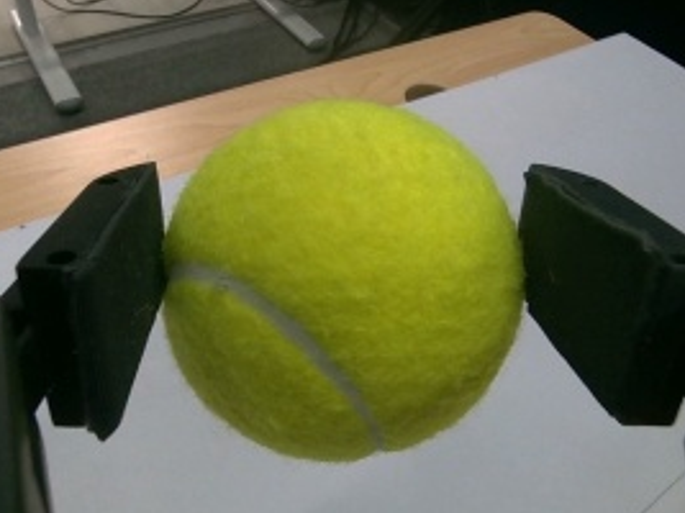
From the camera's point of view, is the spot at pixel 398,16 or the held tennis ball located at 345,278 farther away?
The spot at pixel 398,16.
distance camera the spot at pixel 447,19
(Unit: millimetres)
1554 millimetres.
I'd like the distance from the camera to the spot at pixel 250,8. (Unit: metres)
1.918 metres.
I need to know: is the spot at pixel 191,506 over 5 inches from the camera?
Yes.
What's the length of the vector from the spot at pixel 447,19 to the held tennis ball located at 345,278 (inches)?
65.0 inches.
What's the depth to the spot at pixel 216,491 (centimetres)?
23.9 centimetres.
